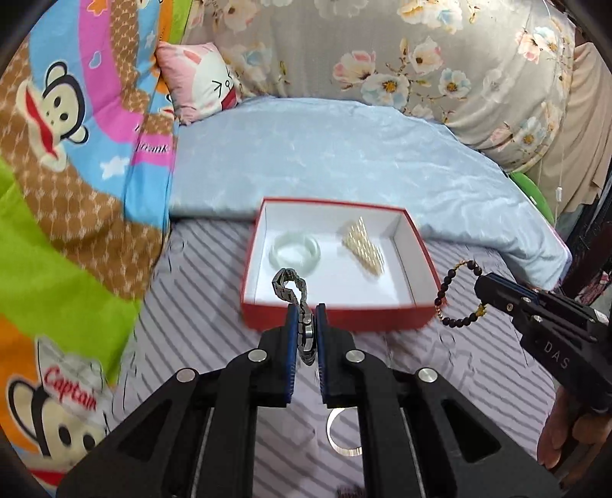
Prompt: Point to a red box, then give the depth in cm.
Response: <337, 320>, 24 cm

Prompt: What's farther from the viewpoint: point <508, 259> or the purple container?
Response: Purple container not found.

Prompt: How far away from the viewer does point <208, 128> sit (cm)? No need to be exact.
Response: Around 62 cm.

